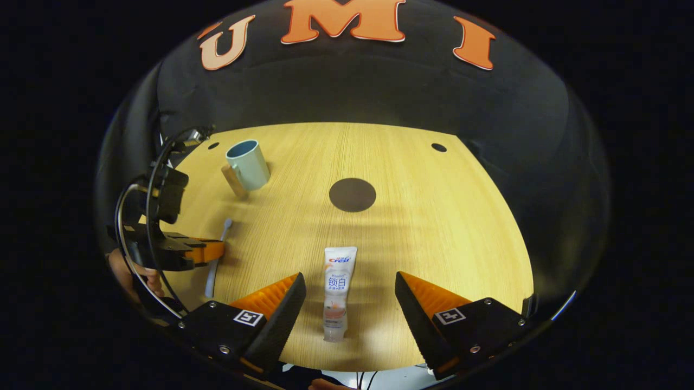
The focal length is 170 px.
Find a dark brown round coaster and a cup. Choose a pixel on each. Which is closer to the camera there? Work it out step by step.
Dark brown round coaster: pixel (353, 193), depth ~ 32.2 cm
Cup: pixel (244, 157), depth ~ 27.4 cm
Compare the depths: 27.4 < 32.2
Answer: cup
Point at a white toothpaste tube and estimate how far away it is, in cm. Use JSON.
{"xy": [340, 256], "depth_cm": 21.9}
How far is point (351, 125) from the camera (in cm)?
53.0
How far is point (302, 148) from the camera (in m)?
0.440
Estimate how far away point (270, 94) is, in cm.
44.3
